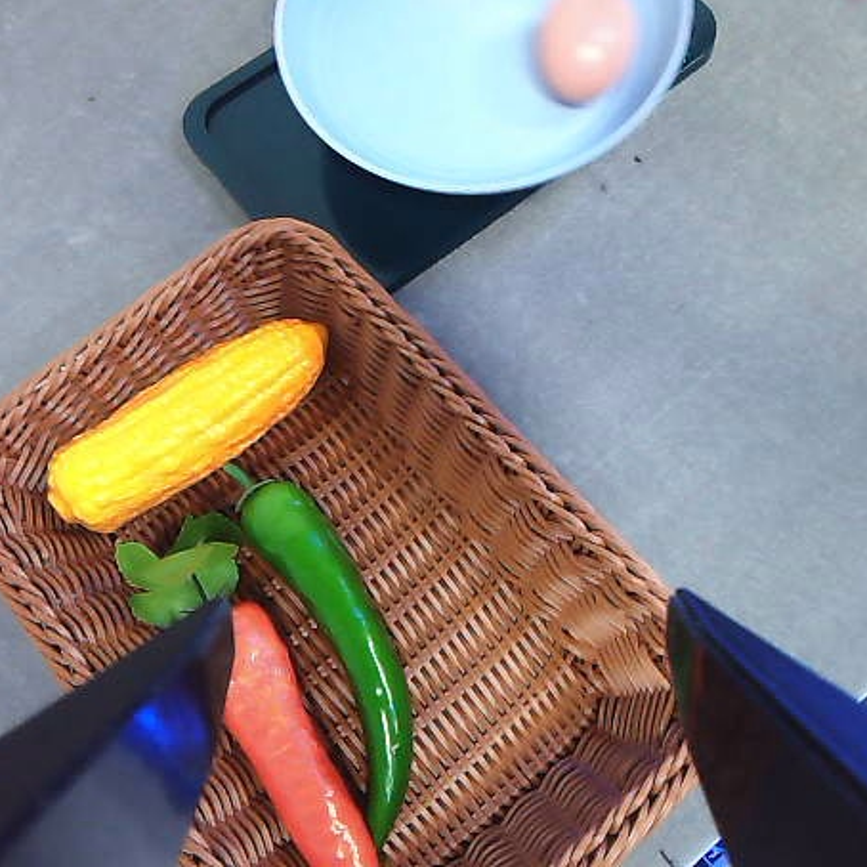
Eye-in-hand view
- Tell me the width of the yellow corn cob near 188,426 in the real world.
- Maybe 46 mm.
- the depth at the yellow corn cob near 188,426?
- It's roughly 373 mm from the lens.
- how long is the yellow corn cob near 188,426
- That's around 137 mm.
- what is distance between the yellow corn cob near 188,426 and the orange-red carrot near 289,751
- They're about 139 mm apart.
